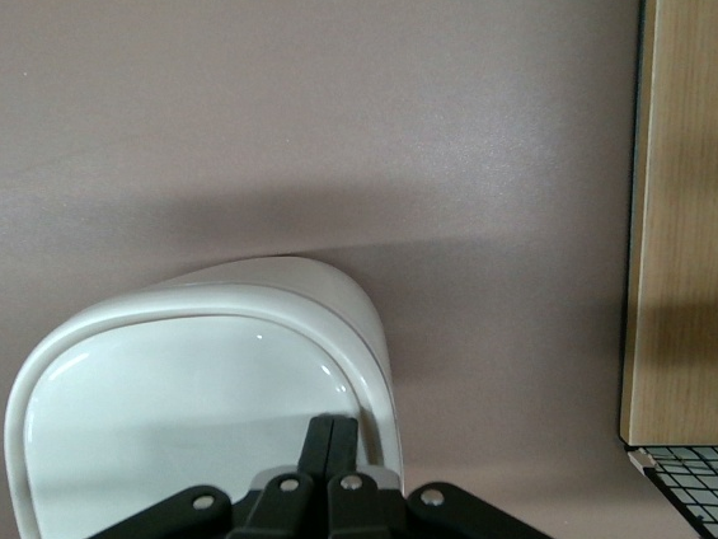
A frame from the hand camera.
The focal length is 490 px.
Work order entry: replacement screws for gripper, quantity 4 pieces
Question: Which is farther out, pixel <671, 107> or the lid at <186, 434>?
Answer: pixel <671, 107>

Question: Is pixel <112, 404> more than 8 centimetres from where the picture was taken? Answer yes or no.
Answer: yes

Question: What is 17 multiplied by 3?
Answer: 17 multiplied by 3 is 51.

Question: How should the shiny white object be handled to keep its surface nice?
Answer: Gently, without scratching the glossy surface.

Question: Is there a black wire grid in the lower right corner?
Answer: Yes, there is.

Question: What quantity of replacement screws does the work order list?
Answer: 4 pieces

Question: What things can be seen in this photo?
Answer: A glossy white object with a rounded top, a black gripper, a light wood-grain panel and part of a black wire grid are in view.

